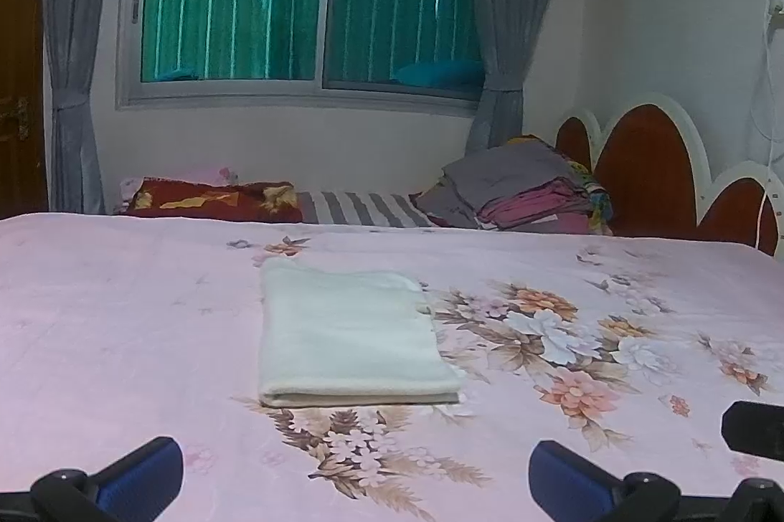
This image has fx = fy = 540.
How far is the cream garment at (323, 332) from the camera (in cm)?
53.4
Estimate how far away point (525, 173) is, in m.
1.877
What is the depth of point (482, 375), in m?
0.524
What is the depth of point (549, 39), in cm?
213.0
